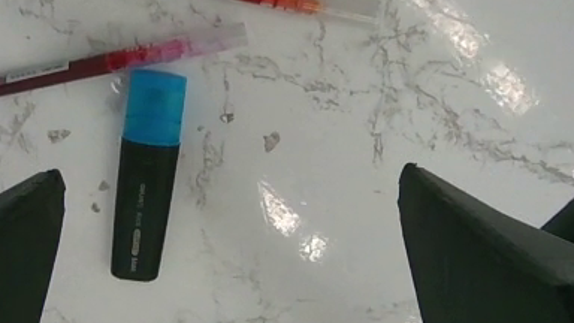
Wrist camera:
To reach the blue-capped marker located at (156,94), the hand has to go left.
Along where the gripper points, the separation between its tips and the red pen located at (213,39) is 4.5 inches.
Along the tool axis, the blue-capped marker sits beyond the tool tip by 3.8 inches.
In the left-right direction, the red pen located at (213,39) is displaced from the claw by 0.3 inches to the left.
